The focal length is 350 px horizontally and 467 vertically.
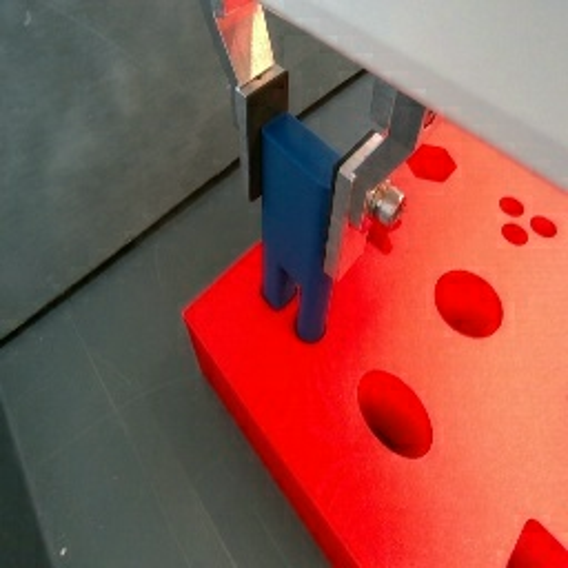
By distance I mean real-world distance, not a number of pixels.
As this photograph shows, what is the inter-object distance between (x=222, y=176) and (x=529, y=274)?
0.811 ft

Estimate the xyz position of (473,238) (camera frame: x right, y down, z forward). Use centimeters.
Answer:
(12.0, -2.2, 21.0)

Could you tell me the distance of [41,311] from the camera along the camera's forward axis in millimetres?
260

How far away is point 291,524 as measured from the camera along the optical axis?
18.3 cm

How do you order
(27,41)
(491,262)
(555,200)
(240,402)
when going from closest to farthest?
1. (240,402)
2. (491,262)
3. (555,200)
4. (27,41)

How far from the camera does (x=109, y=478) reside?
0.20m

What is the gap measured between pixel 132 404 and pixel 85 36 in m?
0.21

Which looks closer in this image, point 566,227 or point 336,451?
point 336,451

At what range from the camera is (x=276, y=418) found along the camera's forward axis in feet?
0.53

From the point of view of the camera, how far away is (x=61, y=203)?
0.853 feet

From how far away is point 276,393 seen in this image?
0.549ft

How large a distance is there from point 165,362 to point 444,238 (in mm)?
190

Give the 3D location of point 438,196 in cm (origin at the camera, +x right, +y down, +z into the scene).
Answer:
(10.7, -4.5, 23.0)

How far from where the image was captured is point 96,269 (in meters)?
0.28

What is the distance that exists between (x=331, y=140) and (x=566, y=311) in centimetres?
22.7

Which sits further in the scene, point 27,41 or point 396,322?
point 27,41

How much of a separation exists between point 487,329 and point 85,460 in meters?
0.24

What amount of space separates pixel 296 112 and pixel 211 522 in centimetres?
29.6

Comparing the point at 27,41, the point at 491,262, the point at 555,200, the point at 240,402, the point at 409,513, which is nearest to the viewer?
the point at 409,513

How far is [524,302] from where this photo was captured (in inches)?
7.34

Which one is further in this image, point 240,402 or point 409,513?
point 240,402

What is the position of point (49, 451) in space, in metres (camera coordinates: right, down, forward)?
(-0.138, 0.075, 0.208)

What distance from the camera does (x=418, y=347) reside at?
0.18 m
